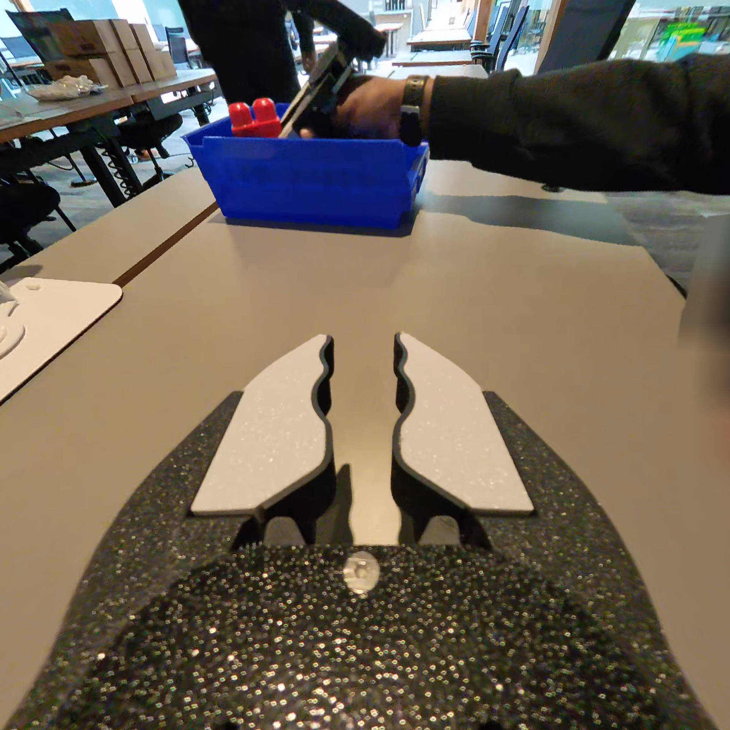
(1) Depth of the surface at (29, 271) from the viewer? Reply in plain English.
Solution: The photo places the surface at (29, 271) at a depth of 14.9 inches.
(2) How much distance separates the camera from the surface at (379, 517)? Reply in plain English.
Solution: In this image, the depth of the surface at (379, 517) is roughly 7.0 inches.
(3) Could you check which is nearer to the camera, the surface at (664, 509) or the surface at (102, 280)? Reply in plain English.
Solution: The nearer to the camera, of the surface at (664, 509) and the surface at (102, 280), is the surface at (664, 509).
(4) the surface at (151, 113) or the surface at (109, 654) nearer to camera
Reply in plain English.
Solution: In this photo, of the surface at (151, 113) and the surface at (109, 654), the one closer to the camera is the surface at (109, 654).
